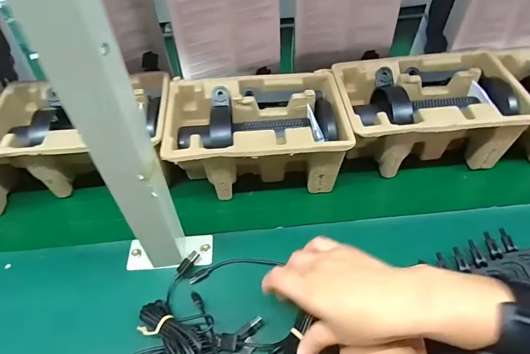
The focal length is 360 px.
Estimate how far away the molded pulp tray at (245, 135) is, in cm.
49.7
